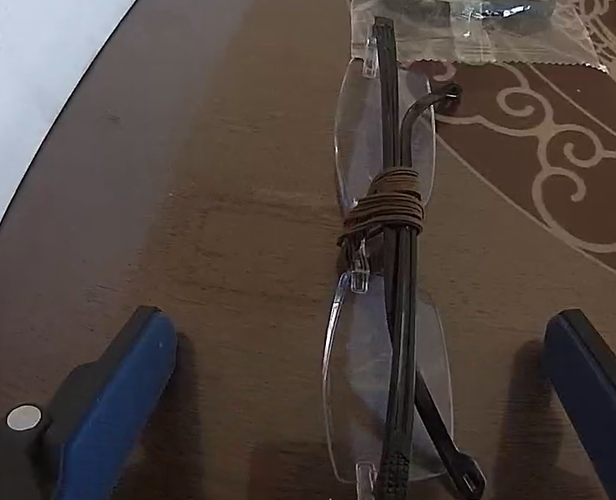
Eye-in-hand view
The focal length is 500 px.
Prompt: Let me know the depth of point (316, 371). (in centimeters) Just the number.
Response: 12.0

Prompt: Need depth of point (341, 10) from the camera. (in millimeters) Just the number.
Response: 180

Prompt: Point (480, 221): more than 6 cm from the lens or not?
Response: Yes.

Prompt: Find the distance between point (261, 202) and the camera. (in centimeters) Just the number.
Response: 14.2

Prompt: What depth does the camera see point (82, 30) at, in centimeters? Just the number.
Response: 16.1

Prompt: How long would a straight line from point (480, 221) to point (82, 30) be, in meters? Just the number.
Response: 0.155

